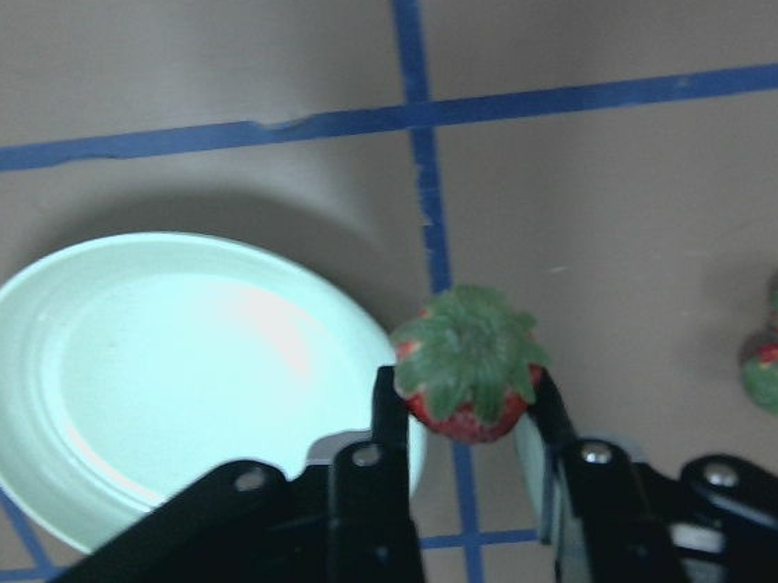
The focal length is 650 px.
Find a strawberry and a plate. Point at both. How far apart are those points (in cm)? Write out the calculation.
Strawberry: at (469, 359), depth ≈ 12.9 cm
Plate: at (138, 361), depth ≈ 29.0 cm
Gap in the image plane ≈ 13.8 cm
Depth gap = 29.0 - 12.9 = 16.1 cm
Total distance = sqrt(gap in the image plane^2 + depth gap^2) = sqrt(13.8^2 + 16.1^2) = 21.2 cm
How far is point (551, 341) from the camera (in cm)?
29.7
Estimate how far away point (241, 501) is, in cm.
10.1
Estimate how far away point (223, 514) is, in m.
0.097
